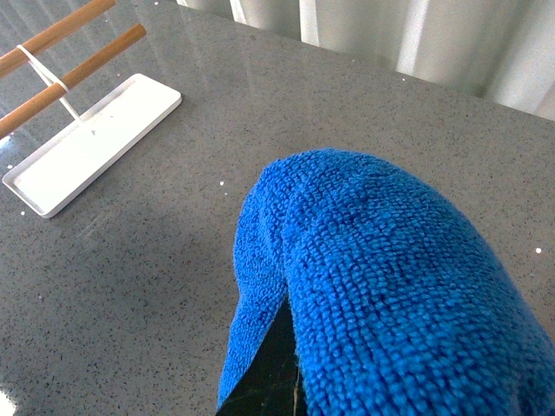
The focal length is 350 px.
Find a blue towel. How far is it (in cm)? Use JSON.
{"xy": [413, 322], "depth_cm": 6.0}
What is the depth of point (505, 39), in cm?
41.8
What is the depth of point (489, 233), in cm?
34.9
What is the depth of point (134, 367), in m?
0.324
